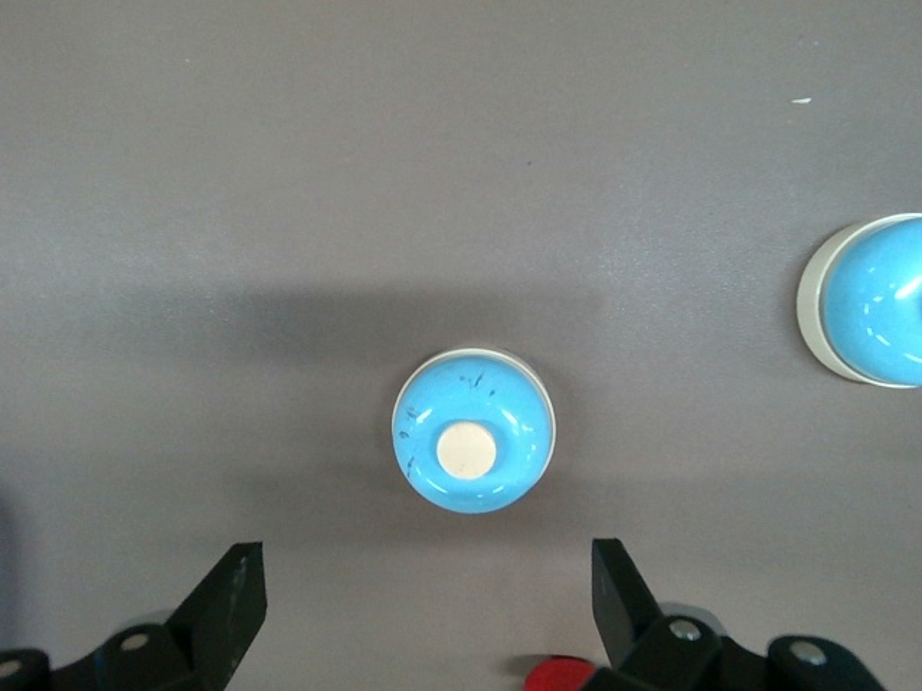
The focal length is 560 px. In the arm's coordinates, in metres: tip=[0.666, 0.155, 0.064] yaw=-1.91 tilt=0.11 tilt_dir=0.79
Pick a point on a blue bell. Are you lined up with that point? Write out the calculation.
Blue bell: at (473, 434)
Going straight down, the gripper lands at: (442, 508)
Gap right in the picture: about 0.012 m
Gap up in the picture: about 0.029 m
Picture right, in the arm's axes = (cos(yaw), sin(yaw)) = (cos(-1.91), sin(-1.91)) = (-0.333, -0.943)
Picture up, in the arm's axes = (-sin(yaw), cos(yaw)) = (0.943, -0.333)
Move = gap right * picture right + gap up * picture up = 0.012 * (-0.333, -0.943) + 0.029 * (0.943, -0.333) = (0.023, -0.021) m
Goal = tip + move = (0.666, 0.155) + (0.023, -0.021) = (0.689, 0.134) m
Distance to move = sqrt(0.023^2 + (-0.021)^2) = 0.031 m
Lined up (within 0.02 m)? 0.031 >= 0.02, so no
